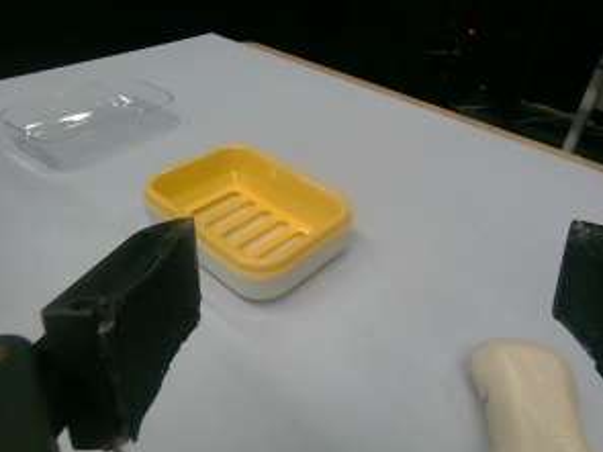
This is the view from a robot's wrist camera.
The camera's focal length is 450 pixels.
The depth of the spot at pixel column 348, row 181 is 384 mm.
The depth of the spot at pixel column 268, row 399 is 224 mm.
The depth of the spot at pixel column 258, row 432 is 211 mm.
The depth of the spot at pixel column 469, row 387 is 229 mm.
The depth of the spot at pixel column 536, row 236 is 330 mm.
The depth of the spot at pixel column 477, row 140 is 451 mm.
